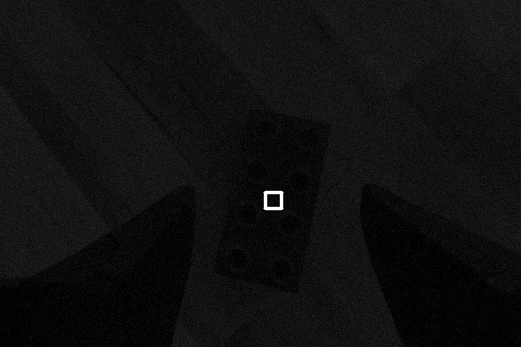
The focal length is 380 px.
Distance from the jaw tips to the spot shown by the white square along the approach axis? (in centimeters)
~3 cm
